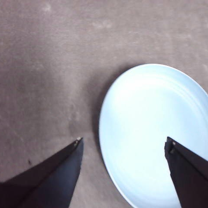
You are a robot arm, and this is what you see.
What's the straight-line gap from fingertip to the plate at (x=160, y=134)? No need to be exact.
16 cm
